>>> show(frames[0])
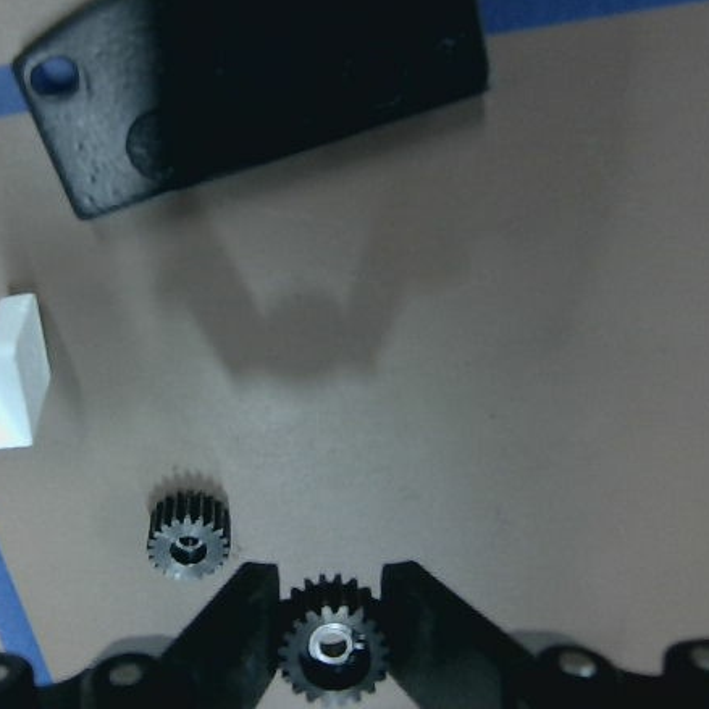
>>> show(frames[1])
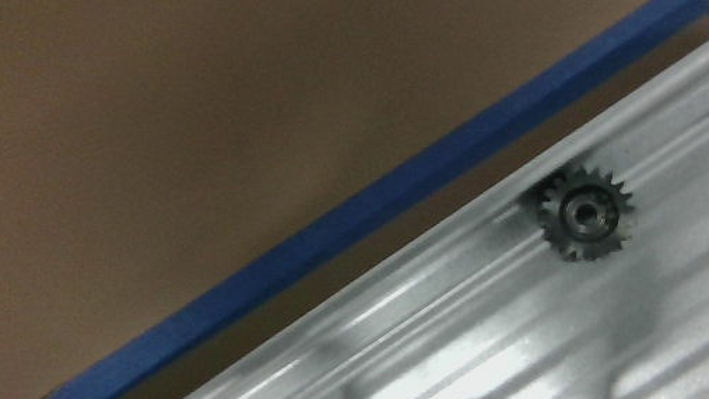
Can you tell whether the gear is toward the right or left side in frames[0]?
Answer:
left
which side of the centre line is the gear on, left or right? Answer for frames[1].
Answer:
right
